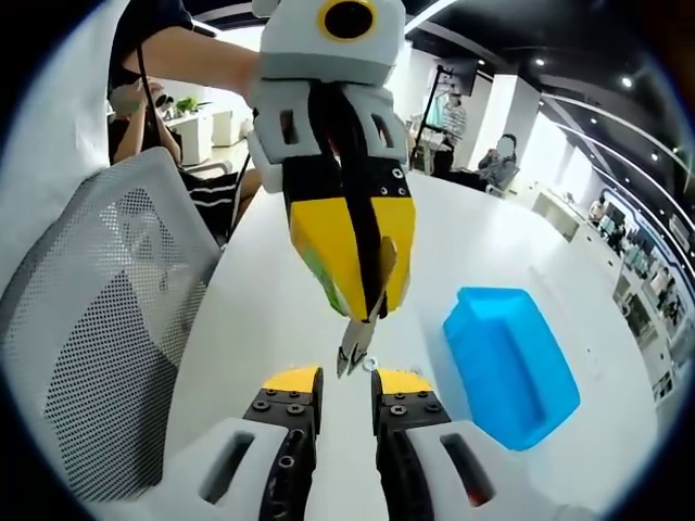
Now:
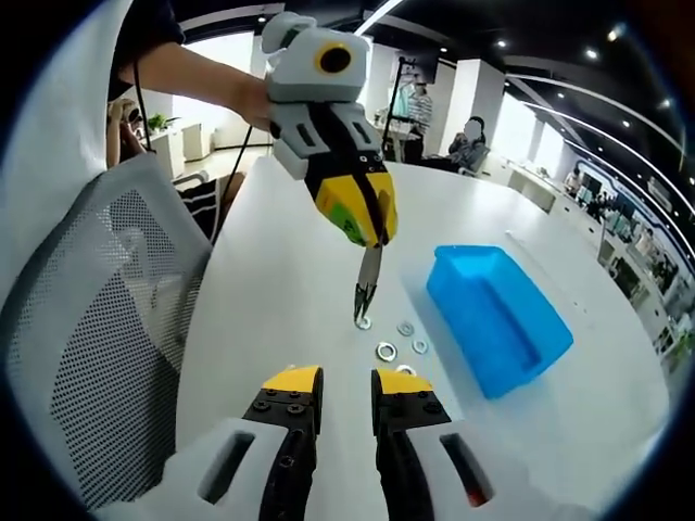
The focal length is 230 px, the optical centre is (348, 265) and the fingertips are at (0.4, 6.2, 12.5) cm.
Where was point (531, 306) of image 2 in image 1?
[546, 359]
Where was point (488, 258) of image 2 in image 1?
[510, 301]
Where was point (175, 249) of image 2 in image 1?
[180, 252]
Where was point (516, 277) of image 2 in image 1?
[534, 322]
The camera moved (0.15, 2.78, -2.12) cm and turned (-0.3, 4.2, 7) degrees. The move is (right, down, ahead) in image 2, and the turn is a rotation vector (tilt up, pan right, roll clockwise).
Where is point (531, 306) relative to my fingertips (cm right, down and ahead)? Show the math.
Match in image 1: (546, 359)
Lens distortion: too large to triangulate
Depth: about 20.7 cm
Right of the camera: about 21.9 cm
Down from the camera: about 4.9 cm
Offset = (right, down, depth) - fingertips = (21.9, 4.9, 20.7) - (0.4, 6.2, 12.5) = (21.5, -1.3, 8.2) cm
Between the fingers? no
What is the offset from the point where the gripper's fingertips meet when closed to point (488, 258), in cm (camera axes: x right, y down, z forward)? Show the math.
Match in image 1: (510, 301)
Lens distortion: too large to triangulate
Depth: about 26.4 cm
Right of the camera: about 18.5 cm
Down from the camera: about -0.9 cm
Offset = (right, down, depth) - fingertips = (18.5, -0.9, 26.4) - (0.4, 6.2, 12.5) = (18.1, -7.1, 13.9) cm
Between the fingers? no
